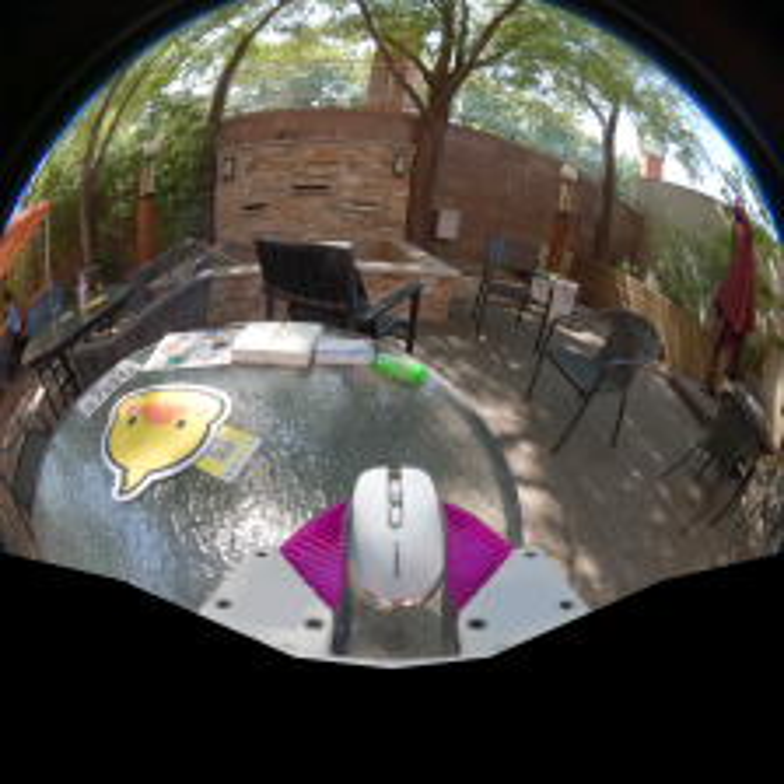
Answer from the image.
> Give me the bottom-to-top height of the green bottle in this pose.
2.1 cm
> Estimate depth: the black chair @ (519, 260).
242.6 cm
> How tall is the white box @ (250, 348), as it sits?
3.1 cm
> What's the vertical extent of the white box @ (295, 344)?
3.0 cm
